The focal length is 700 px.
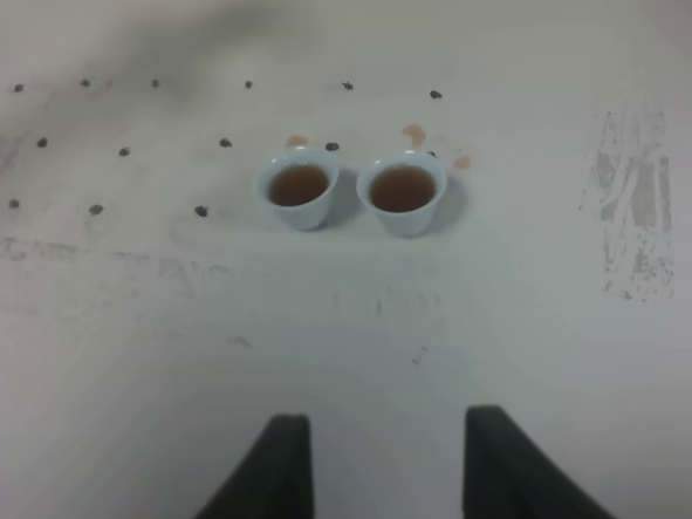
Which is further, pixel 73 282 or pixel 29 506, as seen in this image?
pixel 73 282

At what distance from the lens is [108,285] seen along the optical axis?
48.9 cm

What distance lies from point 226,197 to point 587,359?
10.95 inches

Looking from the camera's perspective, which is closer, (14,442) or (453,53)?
(14,442)

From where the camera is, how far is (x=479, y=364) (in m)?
0.404

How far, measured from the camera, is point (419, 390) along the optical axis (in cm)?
40.0

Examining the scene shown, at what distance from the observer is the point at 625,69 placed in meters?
0.545

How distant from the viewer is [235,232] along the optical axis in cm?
50.2

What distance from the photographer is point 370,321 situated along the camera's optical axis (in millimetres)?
436

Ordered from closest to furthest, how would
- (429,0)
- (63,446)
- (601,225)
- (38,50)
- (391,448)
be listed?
(391,448)
(63,446)
(601,225)
(429,0)
(38,50)

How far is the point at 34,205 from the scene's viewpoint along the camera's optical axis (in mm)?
553

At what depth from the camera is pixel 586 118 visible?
0.518m

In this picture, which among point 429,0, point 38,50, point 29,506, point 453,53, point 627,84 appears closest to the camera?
point 29,506

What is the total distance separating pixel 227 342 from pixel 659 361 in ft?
0.828

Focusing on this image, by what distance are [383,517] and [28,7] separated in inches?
25.87

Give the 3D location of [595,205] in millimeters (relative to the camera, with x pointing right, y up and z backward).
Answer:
(164, 35, -466)

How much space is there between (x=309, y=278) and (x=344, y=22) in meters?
0.291

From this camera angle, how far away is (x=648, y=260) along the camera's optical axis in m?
0.431

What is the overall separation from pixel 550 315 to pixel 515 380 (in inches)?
1.92

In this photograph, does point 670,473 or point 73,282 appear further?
point 73,282

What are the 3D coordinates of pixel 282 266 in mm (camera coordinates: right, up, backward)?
(-43, -5, -475)

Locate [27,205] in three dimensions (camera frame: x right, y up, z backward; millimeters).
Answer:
(-247, 42, -555)

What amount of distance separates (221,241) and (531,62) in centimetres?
28.5
